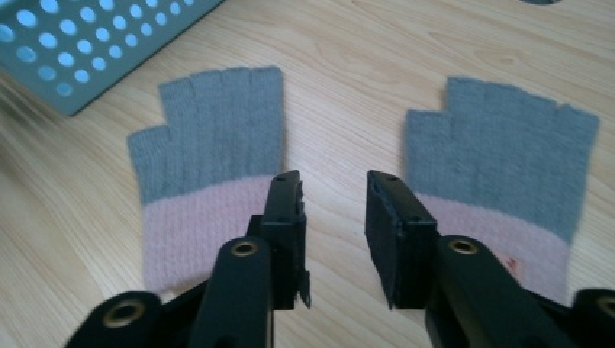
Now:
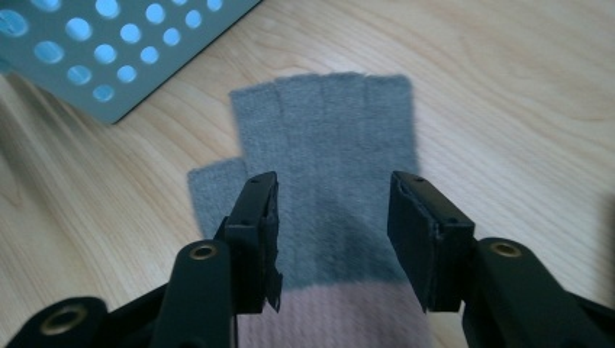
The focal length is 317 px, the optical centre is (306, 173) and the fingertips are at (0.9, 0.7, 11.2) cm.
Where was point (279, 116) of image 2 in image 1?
[192, 96]
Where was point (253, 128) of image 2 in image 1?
[174, 105]
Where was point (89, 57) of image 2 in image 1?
[53, 60]
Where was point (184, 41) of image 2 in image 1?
[125, 56]
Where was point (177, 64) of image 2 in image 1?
[121, 73]
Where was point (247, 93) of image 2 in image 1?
[170, 84]
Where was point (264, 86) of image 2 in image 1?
[182, 79]
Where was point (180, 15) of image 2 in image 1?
[121, 37]
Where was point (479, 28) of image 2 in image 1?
[326, 37]
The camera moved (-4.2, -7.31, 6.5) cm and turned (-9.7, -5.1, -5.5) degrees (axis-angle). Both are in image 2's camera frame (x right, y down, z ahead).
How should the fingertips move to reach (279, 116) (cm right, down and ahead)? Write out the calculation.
Same point in image 1: (192, 96)
Lens distortion: small
Corrected for the turn = (192, 96) rotated by (9.7, 5.1, 5.5) degrees = (228, 29)
Shift in y = 29 − 116 = -87 px
Pixels from centre = 29 − 173 = -144 px
Depth = (focal length × move down − pixels from centre × move ahead) ÷ shift = (317 × (-7.31) − (-144) × 6.5) ÷ (-87) = (-2317.27 − (-936)) ÷ (-87) = -1381.27 ÷ (-87) = 15.9 cm
Right of the camera = (x − centre x) × depth ÷ focal length = (279 − 306) × 15.9 ÷ 317 = -1.4 cm
Down from the camera = (y − centre y) × depth ÷ focal length = (116 − 173) × 15.9 ÷ 317 = -2.9 cm
Offset = (right, down, depth) − fingertips = (-1.4, -2.9, 15.9) − (0.9, 0.7, 11.2) = (-2.3, -3.6, 4.7) cm
Would the fingertips close on that exact spot? no
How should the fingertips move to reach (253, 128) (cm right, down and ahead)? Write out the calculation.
Same point in image 1: (174, 105)
Lens distortion: small
Corrected for the turn = (174, 105) rotated by (9.7, 5.1, 5.5) degrees = (210, 38)
Shift in y = 38 − 128 = -90 px
Pixels from centre = 38 − 173 = -135 px
Depth = (focal length × move down − pixels from centre × move ahead) ÷ shift = (317 × (-7.31) − (-135) × 6.5) ÷ (-90) = (-2317.27 − (-877.5)) ÷ (-90) = -1439.77 ÷ (-90) = 16.0 cm
Right of the camera = (x − centre x) × depth ÷ focal length = (253 − 306) × 16.0 ÷ 317 = -2.7 cm
Down from the camera = (y − centre y) × depth ÷ focal length = (128 − 173) × 16.0 ÷ 317 = -2.3 cm
Offset = (right, down, depth) − fingertips = (-2.7, -2.3, 16.0) − (0.9, 0.7, 11.2) = (-3.6, -3.0, 4.8) cm
Would the fingertips close on that exact spot? no
